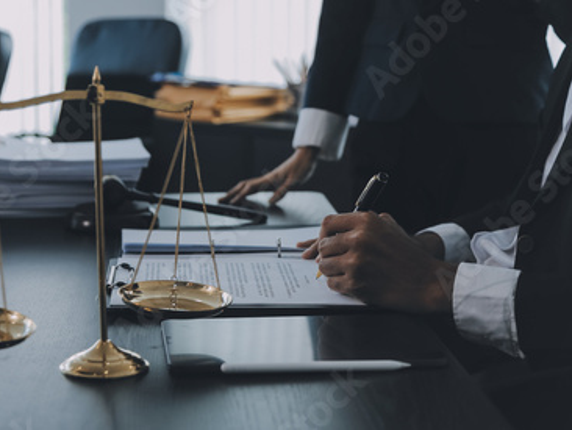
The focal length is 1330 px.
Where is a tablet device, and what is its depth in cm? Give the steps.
Pixel: (299, 344)
Opposite edges: (164, 344), (439, 344)
Size in the image = 439 - 164 = 275 px
Actual size ~ 24.5 cm
Depth = focal length * actual size / size in the image = 1330 * 24.5 / 275 = 118.5 cm
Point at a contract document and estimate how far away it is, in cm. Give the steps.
Pixel: (246, 279)
Opposite edges: (121, 263), (361, 304)
Size in the image = sqrt((361 - 121)**2 + (304 - 263)**2) = 243 px
Actual size ~ 25.8 cm
Depth = focal length * actual size / size in the image = 1330 * 25.8 / 243 = 141.2 cm
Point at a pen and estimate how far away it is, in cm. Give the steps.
Pixel: (316, 366)
Opposite edges: (221, 368), (410, 365)
Size in the image = sqrt((410 - 221)**2 + (368 - 365)**2) = 189 px
Actual size ~ 16.1 cm
Depth = focal length * actual size / size in the image = 1330 * 16.1 / 189 = 113.3 cm
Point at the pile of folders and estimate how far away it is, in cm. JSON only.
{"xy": [28, 172], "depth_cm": 183.2}
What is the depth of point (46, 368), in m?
1.149
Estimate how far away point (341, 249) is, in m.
1.355
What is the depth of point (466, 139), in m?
2.076
